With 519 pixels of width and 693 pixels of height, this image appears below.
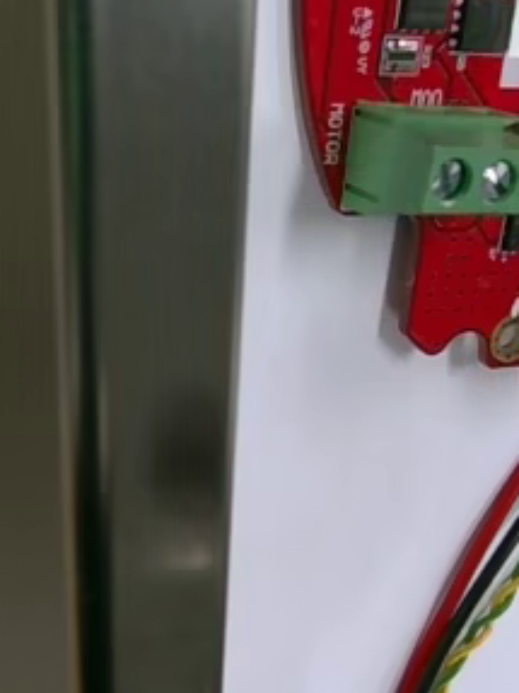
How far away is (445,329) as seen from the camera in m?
0.14

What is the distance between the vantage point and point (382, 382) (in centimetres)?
13.7

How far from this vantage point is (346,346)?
13.1 cm

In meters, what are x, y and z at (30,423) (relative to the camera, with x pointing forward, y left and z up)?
(0.108, 0.027, -0.009)

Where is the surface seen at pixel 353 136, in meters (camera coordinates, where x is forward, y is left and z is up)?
(0.118, -0.011, 0.025)

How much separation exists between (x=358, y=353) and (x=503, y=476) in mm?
43

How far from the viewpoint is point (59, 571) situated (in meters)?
0.12

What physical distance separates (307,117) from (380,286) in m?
0.03

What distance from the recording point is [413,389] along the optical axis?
0.14 meters

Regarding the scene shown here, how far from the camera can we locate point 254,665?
144 millimetres

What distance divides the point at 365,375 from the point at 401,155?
0.109 ft

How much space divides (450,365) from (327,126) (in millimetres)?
44

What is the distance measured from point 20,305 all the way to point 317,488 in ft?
0.18

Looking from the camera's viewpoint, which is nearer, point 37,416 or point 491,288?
point 37,416

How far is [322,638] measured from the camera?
150 mm

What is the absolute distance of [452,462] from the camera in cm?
15.2

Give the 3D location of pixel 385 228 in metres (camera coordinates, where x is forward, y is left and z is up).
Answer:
(0.128, -0.016, 0.015)

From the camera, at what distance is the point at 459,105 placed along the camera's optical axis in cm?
12.3
